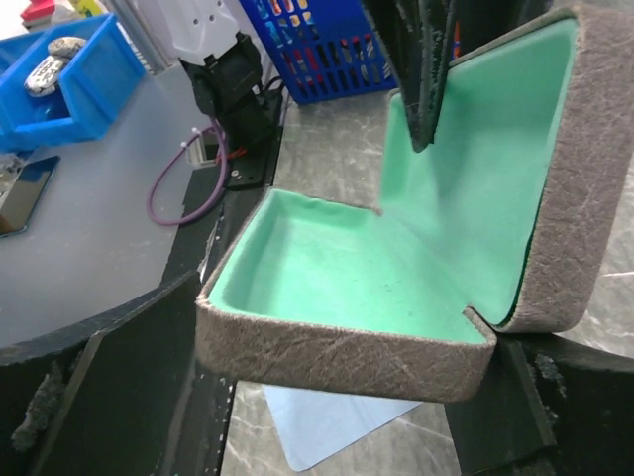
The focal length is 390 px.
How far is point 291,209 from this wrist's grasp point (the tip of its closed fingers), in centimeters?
7.9

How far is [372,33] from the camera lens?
477mm

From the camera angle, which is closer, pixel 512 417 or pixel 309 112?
pixel 512 417

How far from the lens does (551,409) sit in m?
0.065

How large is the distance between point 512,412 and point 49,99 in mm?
858

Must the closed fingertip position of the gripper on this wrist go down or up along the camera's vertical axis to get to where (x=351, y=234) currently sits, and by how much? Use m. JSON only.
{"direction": "up", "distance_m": 0.019}

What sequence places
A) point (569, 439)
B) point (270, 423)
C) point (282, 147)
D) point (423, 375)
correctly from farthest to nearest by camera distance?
point (282, 147), point (270, 423), point (423, 375), point (569, 439)

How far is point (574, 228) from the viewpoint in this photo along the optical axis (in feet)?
0.249

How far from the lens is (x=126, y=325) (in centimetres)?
9.5

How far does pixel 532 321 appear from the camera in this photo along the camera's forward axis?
82mm

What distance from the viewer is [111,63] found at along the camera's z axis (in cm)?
69.2

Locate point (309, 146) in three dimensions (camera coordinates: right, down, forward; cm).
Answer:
(-2.0, -12.2, 53.1)

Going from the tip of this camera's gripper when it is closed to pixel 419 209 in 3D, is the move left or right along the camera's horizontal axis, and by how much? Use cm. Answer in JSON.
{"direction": "right", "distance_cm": 4.5}

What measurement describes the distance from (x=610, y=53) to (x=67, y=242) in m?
0.629

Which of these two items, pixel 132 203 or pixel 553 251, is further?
pixel 132 203

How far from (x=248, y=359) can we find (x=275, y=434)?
289 mm

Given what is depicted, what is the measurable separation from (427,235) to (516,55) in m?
0.074

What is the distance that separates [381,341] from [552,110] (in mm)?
58

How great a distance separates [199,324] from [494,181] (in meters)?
0.078

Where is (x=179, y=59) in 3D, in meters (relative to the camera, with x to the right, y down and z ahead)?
(-0.168, -0.206, 0.451)

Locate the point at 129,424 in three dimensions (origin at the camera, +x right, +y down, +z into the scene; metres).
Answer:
(-0.049, 0.047, 0.096)

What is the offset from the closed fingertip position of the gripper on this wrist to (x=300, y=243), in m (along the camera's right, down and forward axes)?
(-0.005, -0.015, 0.027)

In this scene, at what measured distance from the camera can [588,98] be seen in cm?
7.1

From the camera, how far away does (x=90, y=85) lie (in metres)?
0.642

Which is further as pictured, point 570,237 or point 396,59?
point 396,59

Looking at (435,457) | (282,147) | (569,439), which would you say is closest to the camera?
(569,439)

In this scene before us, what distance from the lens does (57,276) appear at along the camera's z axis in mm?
509
